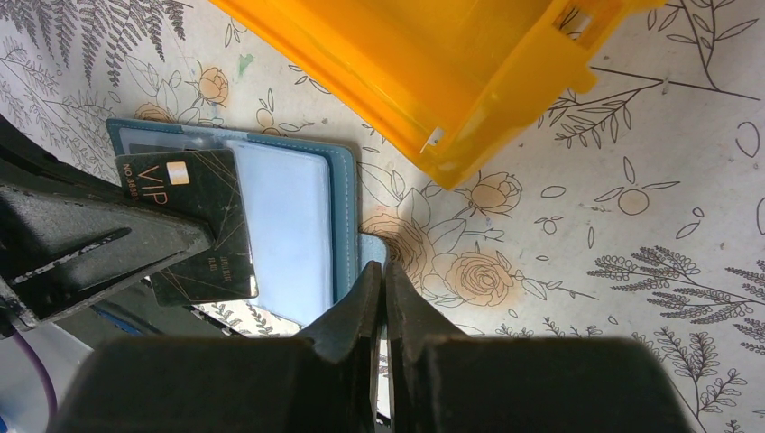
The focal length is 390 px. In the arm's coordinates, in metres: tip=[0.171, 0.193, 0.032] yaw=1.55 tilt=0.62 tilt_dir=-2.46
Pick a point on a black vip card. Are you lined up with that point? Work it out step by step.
Black vip card: at (181, 180)
Spot straight below the gripper: (412, 238)
Gap right in the picture: about -0.112 m
Gap up in the picture: about 0.019 m
Picture right, in the arm's axes = (cos(yaw), sin(yaw)) = (cos(1.55), sin(1.55)) = (0.021, 1.000)
Picture up, in the arm's axes = (-sin(yaw), cos(yaw)) = (-1.000, 0.021)
Move = gap right * picture right + gap up * picture up = -0.112 * (0.021, 1.000) + 0.019 * (-1.000, 0.021) = (-0.021, -0.112) m
Target = tip + move = (0.171, 0.193) + (-0.021, -0.112) = (0.150, 0.081) m
Distance to move = sqrt((-0.021)^2 + (-0.112)^2) = 0.114 m
Lined up (within 0.02 m)? 0.114 >= 0.02, so no
